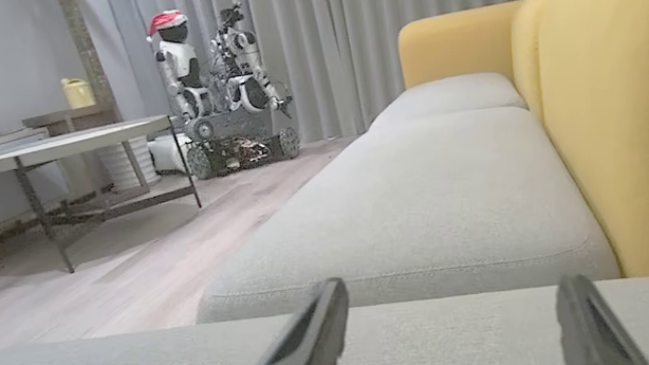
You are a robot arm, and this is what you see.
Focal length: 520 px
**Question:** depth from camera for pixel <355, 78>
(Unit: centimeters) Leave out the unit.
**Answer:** 394

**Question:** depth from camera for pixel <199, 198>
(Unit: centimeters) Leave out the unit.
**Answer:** 280

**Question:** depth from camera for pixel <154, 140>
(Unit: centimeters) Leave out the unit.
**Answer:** 377

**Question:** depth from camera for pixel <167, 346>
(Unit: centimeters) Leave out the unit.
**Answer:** 51

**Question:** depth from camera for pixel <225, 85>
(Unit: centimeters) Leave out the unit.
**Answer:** 377

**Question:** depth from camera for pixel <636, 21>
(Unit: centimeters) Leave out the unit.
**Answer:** 50

